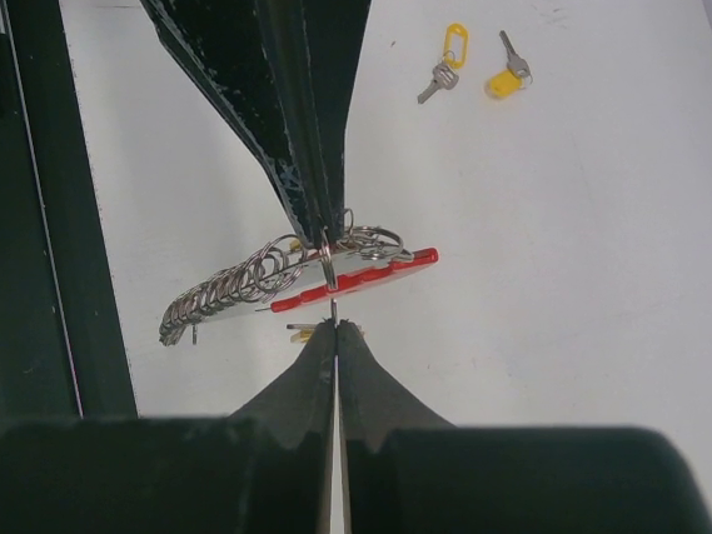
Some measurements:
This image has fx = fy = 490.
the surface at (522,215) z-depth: 18.4 inches.
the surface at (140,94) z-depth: 14.7 inches.
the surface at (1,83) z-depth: 13.3 inches.
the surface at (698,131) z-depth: 22.2 inches.
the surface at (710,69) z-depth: 23.2 inches.
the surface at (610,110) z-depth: 20.7 inches.
